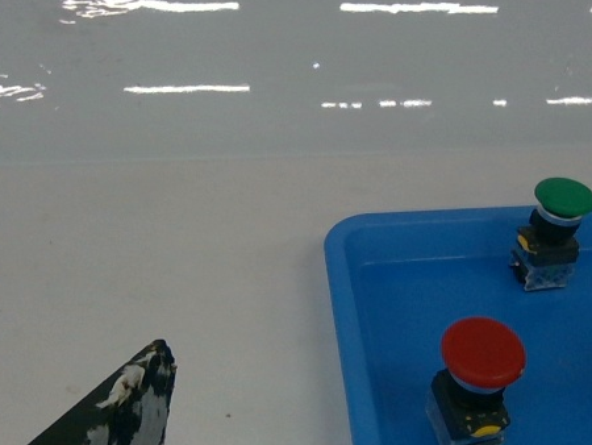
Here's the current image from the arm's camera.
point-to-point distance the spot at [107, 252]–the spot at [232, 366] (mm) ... 150
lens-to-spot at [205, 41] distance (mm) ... 492
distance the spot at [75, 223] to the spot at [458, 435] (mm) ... 335
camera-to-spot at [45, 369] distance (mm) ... 329
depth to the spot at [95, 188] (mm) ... 477
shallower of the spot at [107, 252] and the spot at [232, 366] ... spot at [232, 366]
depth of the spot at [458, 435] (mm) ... 244
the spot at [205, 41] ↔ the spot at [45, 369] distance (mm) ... 308
